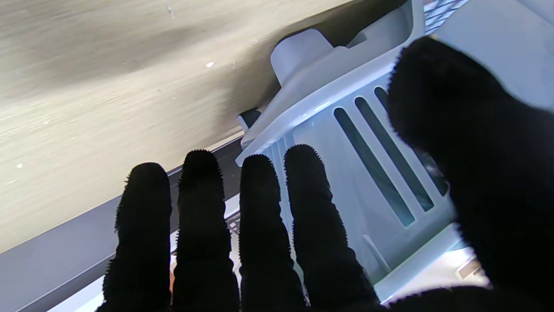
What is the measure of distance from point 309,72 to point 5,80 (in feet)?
0.631

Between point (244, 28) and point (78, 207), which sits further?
point (78, 207)

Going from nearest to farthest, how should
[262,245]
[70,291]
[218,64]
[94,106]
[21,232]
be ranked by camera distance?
[262,245] → [94,106] → [218,64] → [21,232] → [70,291]

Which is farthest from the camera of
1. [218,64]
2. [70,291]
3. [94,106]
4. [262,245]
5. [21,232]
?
[70,291]

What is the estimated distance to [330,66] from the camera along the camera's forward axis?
243 millimetres

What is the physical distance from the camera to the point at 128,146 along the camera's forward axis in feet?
0.948

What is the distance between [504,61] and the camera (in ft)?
0.763

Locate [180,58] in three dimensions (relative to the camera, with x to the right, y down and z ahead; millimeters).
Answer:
(-63, -64, 189)

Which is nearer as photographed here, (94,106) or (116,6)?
(116,6)

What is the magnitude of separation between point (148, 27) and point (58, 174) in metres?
0.190

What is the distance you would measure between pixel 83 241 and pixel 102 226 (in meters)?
0.041

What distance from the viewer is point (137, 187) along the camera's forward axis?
100mm

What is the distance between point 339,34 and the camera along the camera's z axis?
33.3 cm

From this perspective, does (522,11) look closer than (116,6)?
No

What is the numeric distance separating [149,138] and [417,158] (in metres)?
0.252

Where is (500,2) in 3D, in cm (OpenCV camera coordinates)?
(17.1, -11.8, 24.0)

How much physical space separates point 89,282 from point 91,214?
126 mm

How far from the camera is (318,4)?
9.05 inches

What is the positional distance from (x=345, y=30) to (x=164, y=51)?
0.224m

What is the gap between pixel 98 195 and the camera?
410 millimetres

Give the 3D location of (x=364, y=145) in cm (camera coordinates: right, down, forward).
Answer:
(6.6, -0.8, 23.2)

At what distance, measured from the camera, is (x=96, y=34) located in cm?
12.8

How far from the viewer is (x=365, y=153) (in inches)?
9.08
